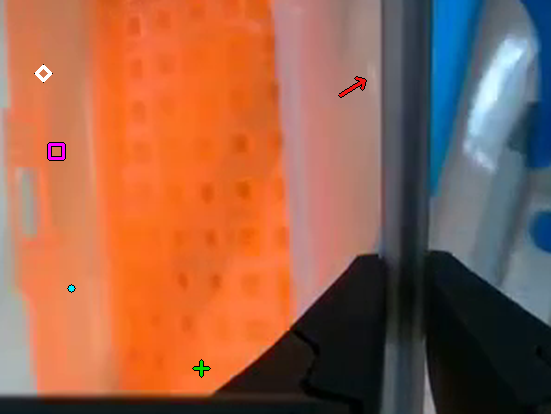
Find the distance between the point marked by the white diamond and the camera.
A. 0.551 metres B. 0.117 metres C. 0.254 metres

C.

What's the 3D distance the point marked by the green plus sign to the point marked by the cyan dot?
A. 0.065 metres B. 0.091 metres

A.

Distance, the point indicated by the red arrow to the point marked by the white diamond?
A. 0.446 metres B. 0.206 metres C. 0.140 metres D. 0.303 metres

C.

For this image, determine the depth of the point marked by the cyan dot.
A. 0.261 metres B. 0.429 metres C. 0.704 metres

A.

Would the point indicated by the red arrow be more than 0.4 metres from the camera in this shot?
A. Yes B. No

B.

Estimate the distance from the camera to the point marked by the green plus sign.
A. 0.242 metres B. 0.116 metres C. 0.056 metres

A.

